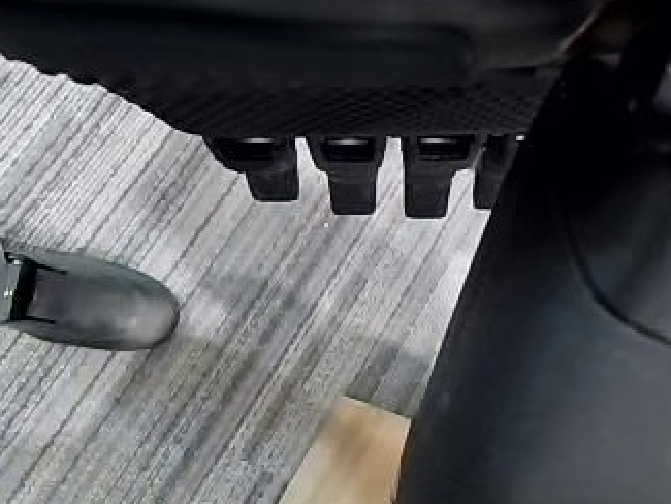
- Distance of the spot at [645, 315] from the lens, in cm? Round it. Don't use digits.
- Six centimetres
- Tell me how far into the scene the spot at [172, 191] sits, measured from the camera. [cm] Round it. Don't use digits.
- Fifty-four centimetres
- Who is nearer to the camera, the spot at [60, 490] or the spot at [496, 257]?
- The spot at [496, 257]
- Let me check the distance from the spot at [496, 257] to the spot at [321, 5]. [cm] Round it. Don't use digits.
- Four centimetres
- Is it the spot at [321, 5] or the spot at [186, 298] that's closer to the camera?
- The spot at [321, 5]
